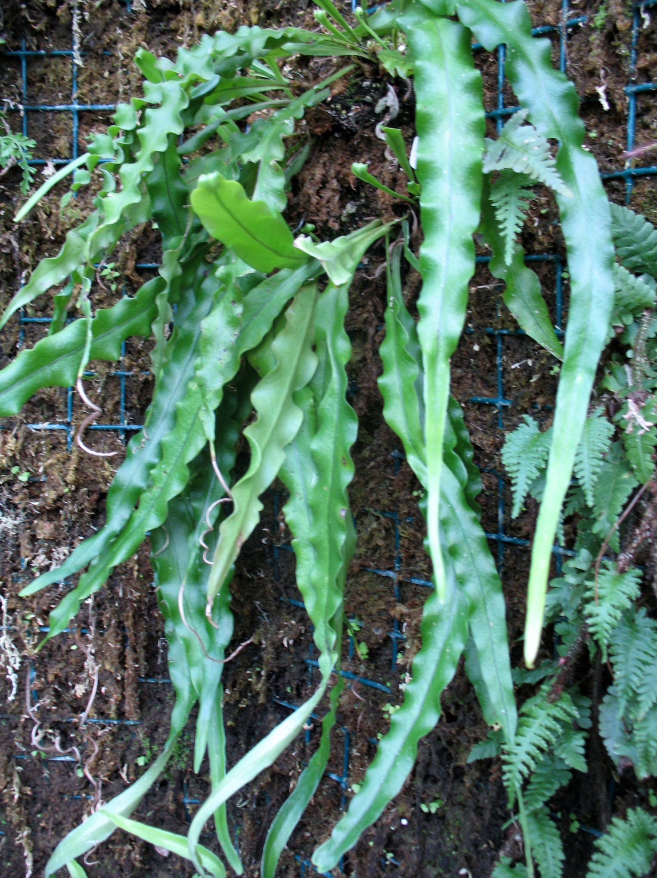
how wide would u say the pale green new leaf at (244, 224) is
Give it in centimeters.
about 4 cm
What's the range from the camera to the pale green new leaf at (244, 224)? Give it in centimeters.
about 55 cm
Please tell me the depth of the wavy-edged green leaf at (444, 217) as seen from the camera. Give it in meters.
about 0.55 m
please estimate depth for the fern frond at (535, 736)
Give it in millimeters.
about 607 mm
